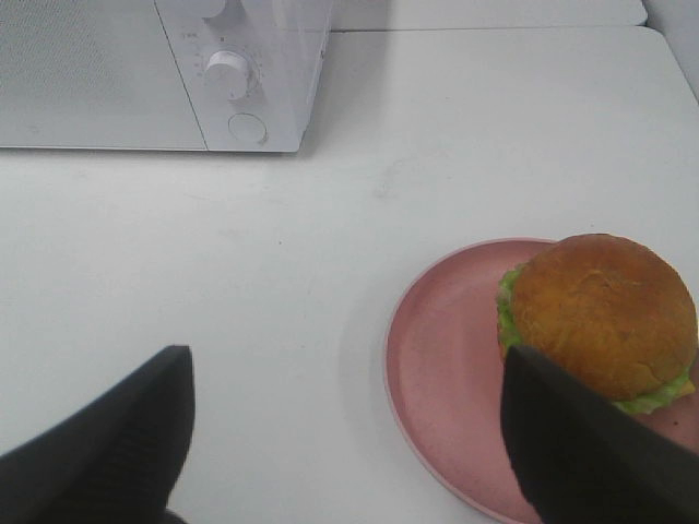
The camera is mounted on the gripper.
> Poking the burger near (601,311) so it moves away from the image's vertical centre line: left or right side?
Left.
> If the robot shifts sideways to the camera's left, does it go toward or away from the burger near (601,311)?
Away from.
